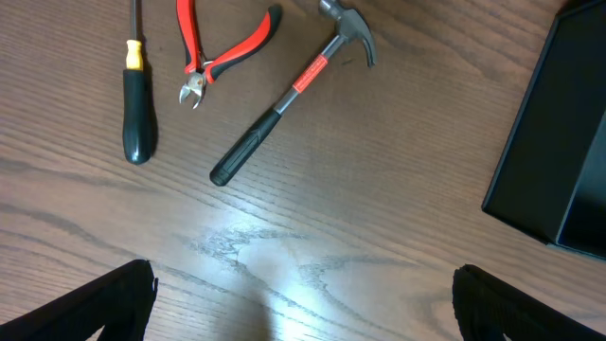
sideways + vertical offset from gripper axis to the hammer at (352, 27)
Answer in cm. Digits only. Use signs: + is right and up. [3.9, 6.7]
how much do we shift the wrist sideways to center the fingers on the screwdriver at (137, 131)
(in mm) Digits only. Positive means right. -135
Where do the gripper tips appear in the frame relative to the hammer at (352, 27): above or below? below
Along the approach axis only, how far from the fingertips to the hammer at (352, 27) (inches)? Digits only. 8.0
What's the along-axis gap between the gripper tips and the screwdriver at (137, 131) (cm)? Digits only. 16.6
